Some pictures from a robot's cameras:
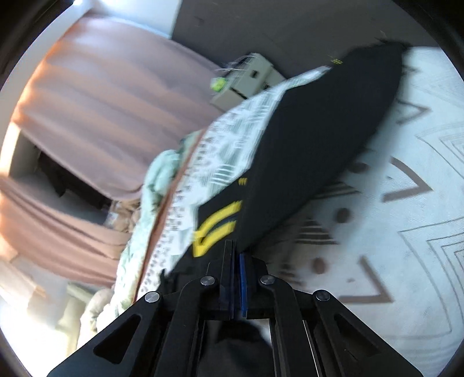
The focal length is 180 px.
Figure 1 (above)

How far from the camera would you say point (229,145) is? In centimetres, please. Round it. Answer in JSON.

{"answer_cm": 44}

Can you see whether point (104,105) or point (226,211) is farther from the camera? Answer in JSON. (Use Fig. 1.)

{"answer": "point (104,105)"}

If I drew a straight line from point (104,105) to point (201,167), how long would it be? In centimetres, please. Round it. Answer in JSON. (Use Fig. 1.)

{"answer_cm": 124}

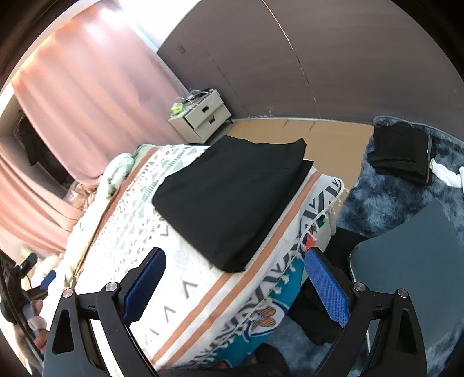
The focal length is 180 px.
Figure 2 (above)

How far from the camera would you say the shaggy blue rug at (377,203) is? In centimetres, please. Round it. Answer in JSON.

{"answer_cm": 58}

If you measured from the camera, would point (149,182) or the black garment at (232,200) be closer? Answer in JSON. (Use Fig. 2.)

{"answer": "black garment at (232,200)"}

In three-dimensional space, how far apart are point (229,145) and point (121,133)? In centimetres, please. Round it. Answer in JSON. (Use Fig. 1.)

{"answer_cm": 120}

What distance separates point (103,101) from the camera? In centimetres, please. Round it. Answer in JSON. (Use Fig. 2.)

{"answer_cm": 117}

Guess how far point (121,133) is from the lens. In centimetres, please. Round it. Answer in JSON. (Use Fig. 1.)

{"answer_cm": 114}

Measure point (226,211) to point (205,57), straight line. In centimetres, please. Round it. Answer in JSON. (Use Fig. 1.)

{"answer_cm": 170}

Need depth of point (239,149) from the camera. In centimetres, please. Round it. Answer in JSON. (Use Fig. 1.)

{"answer_cm": 38}

